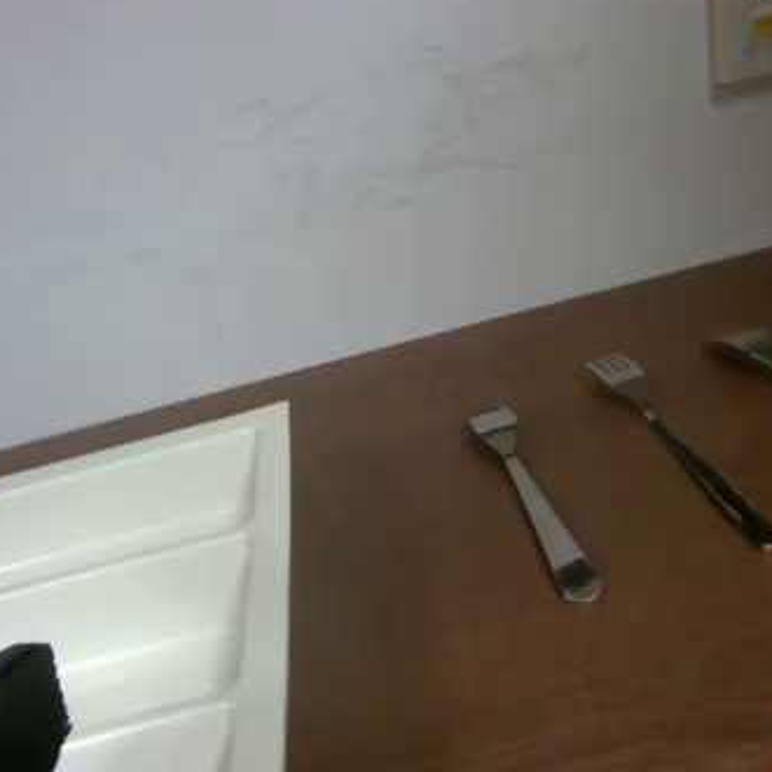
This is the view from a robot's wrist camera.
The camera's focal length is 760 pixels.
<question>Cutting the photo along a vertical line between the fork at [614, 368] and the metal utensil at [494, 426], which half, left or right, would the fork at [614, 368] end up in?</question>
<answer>Right.</answer>
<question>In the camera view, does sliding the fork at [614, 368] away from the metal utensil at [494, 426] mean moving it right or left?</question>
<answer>Right.</answer>
